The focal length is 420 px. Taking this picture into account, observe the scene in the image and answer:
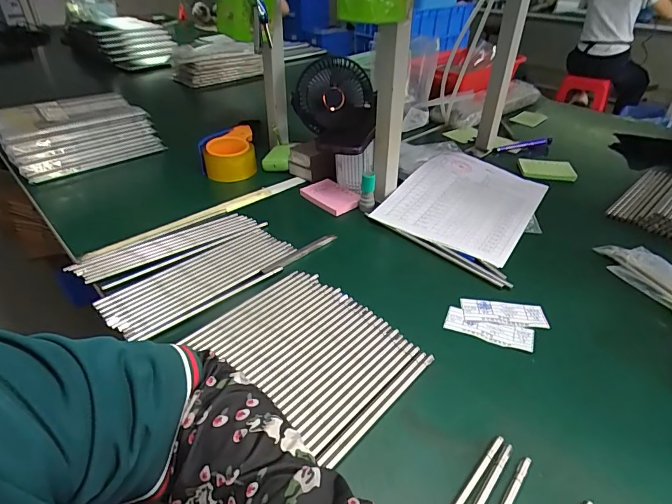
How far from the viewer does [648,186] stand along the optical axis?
75.9 cm

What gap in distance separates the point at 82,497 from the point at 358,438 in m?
0.220

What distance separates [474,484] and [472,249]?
1.090 feet

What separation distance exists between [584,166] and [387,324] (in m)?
0.623

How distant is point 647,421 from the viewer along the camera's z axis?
397 mm

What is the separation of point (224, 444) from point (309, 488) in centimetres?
6.0

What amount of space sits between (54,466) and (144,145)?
79.3cm

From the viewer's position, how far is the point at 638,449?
0.372 meters

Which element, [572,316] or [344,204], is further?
[344,204]

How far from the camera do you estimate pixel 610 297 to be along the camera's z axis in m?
0.534

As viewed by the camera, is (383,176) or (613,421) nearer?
(613,421)

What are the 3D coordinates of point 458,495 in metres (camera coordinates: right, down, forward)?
(0.098, 0.196, 0.340)

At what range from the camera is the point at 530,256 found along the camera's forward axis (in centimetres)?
60.7

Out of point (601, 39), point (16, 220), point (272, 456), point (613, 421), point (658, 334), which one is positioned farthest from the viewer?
point (601, 39)

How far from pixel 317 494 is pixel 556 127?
1.036m

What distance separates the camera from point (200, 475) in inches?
9.79

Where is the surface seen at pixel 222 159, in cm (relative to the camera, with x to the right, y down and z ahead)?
(-20.5, -16.7, 76.5)

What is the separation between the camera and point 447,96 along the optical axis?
1.027 metres

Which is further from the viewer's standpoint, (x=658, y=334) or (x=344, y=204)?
(x=344, y=204)

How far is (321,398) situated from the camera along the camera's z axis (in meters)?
0.404

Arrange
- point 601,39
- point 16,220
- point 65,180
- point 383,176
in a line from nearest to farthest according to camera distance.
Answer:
point 383,176 < point 65,180 < point 16,220 < point 601,39

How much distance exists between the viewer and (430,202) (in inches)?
27.77

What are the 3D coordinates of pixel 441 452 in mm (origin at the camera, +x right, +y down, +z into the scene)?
(92, 175, 369)
